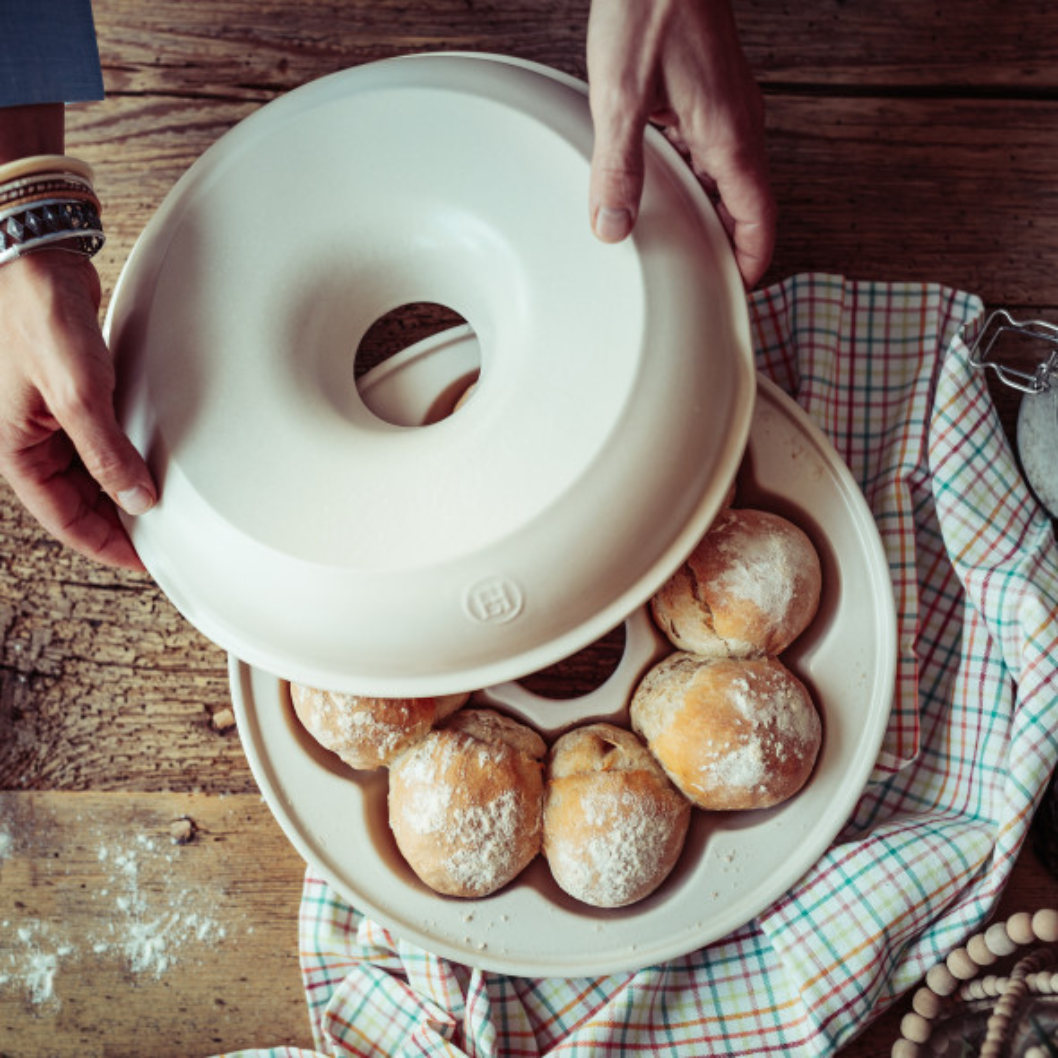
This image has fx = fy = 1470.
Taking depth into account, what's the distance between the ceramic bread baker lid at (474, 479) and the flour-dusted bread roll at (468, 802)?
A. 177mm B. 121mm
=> A.
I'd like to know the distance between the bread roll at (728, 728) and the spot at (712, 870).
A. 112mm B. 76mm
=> B.
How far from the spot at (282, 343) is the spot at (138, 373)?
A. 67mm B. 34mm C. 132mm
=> A.
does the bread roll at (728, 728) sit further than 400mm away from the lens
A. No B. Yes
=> B.
